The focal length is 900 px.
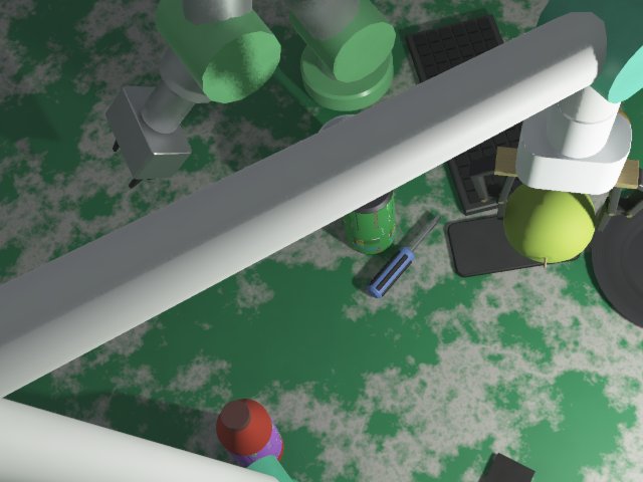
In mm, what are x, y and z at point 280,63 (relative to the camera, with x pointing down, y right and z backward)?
(-260, -60, -1313)

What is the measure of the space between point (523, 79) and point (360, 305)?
2.138 ft

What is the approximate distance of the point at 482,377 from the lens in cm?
107.7

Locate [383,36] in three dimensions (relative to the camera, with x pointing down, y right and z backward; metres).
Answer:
(-0.267, 0.081, -1.171)

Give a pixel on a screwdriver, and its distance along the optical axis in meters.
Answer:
(398, 264), 1.126 meters

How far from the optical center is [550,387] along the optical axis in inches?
41.85

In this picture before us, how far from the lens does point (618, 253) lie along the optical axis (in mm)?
1120

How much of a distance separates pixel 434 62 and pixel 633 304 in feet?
1.429

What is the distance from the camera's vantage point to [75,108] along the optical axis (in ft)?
4.314

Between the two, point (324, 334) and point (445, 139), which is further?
point (324, 334)

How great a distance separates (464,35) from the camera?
1280 millimetres

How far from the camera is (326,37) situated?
1.148 metres

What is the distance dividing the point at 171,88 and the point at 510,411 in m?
0.543

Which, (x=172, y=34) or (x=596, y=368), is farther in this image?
(x=596, y=368)

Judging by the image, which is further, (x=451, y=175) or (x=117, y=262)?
(x=451, y=175)

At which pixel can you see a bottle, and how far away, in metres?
[248, 432], 0.946 metres

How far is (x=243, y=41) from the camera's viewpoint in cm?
94.4

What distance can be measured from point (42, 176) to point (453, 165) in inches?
22.67

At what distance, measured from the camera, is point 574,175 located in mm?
692
